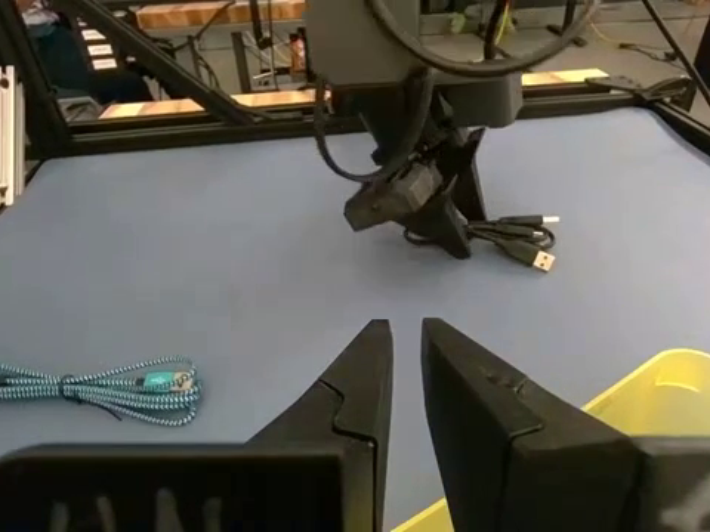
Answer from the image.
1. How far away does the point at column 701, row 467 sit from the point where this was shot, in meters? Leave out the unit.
0.03
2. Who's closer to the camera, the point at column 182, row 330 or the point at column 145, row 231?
point at column 182, row 330
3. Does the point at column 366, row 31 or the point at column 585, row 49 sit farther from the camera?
point at column 585, row 49
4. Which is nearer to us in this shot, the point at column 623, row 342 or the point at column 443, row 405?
point at column 443, row 405
